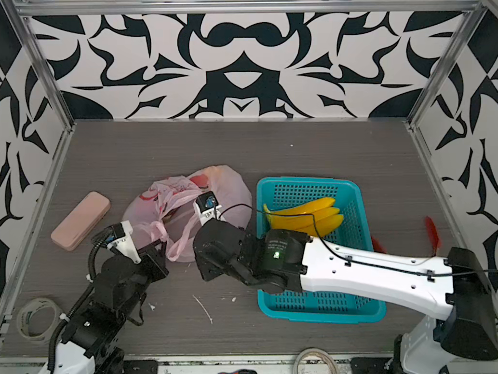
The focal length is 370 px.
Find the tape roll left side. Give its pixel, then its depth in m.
(30, 305), 0.814 m
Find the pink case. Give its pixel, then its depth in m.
(71, 231), 0.944 m
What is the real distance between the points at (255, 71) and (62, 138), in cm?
70.0
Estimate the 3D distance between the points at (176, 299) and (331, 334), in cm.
36.3
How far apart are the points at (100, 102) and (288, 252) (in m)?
0.947
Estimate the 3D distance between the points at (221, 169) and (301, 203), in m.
0.241
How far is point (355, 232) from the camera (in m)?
0.907
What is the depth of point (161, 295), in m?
0.878
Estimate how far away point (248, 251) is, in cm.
54.4
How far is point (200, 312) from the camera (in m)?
0.850
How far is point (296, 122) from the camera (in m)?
1.276
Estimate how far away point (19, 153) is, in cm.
100.7
